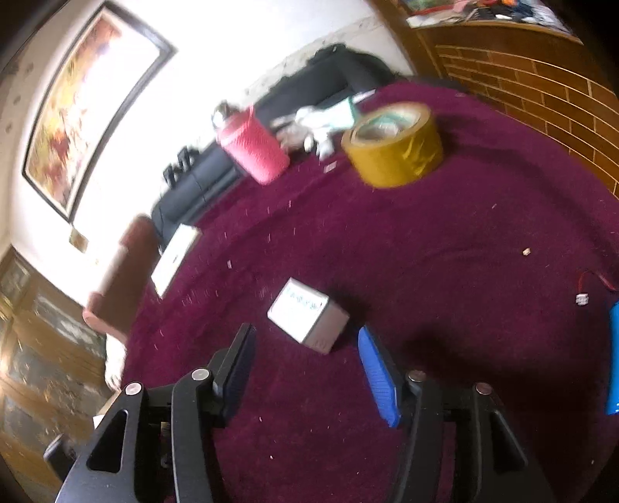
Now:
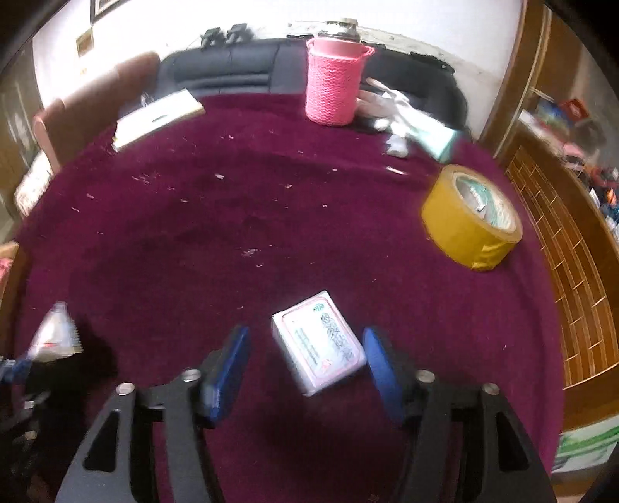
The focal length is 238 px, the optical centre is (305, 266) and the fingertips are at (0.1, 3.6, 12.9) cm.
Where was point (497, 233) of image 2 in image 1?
[403, 136]
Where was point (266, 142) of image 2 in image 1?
[246, 222]
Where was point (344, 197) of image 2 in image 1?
[304, 215]
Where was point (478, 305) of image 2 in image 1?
[440, 198]
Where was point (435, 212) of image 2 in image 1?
[365, 167]
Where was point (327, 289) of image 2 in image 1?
[309, 281]
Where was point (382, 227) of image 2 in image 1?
[338, 211]
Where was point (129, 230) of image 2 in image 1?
[191, 335]
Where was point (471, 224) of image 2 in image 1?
[382, 151]
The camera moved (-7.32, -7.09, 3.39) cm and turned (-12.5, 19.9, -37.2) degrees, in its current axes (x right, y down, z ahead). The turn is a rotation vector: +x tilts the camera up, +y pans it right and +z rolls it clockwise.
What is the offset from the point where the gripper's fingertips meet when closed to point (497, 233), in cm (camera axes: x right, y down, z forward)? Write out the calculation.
Same point in image 1: (403, 136)
Lens distortion: too large to triangulate
Depth by eye ≈ 16.0 cm
Right of the camera ≈ 17.1 cm
Down from the camera ≈ -3.0 cm
Offset = (right, down, depth) - fingertips = (17.1, -3.0, 16.0) - (0.1, 3.6, 12.9) = (17.0, -6.6, 3.1) cm
Would closing now pinch that exact spot? no
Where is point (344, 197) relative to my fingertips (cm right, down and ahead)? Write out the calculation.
Same point in image 1: (304, 215)
Lens distortion: small
With the camera's turn undone = (304, 215) rotated by (12.5, -19.9, 37.2) degrees = (274, 141)
Parallax in x = 274 - 344 = -70 px
Pixels from centre = 274 - 305 = -31 px
Depth = (focal length · move right - pixels from centre · move ahead) / parallax = (238 · (-7.32) - (-31) · 3.39) / (-70) = (-1742.16 - (-105.09)) / (-70) = -1637.07 / (-70) = 23.4 cm
Right of the camera ≈ 3.9 cm
Down from the camera ≈ -7.1 cm
Offset = (right, down, depth) - fingertips = (3.9, -7.1, 23.4) - (0.1, 3.6, 12.9) = (3.8, -10.7, 10.5) cm
Would closing now pinch that exact spot? no
